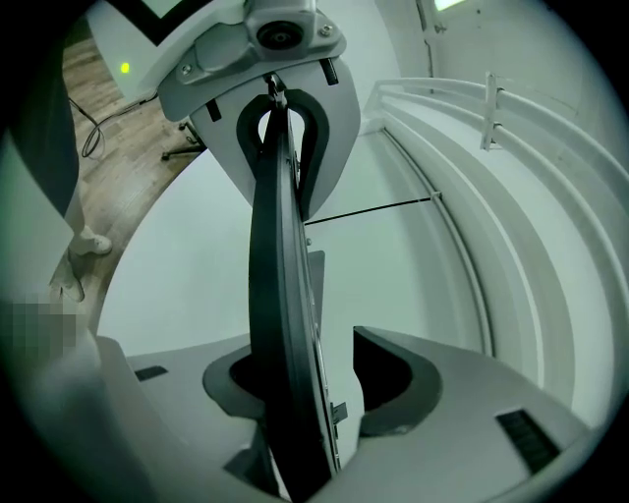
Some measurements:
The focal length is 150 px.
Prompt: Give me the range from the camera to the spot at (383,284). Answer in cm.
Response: 73.3

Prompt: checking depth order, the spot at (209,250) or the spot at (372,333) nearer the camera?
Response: spot at (372,333)

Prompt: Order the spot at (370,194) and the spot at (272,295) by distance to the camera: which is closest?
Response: spot at (272,295)

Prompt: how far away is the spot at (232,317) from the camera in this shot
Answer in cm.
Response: 45.7

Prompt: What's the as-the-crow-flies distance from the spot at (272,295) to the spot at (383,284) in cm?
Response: 77.9

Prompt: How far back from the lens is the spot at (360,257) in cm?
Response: 85.5

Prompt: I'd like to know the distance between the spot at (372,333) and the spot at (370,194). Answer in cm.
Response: 117.9

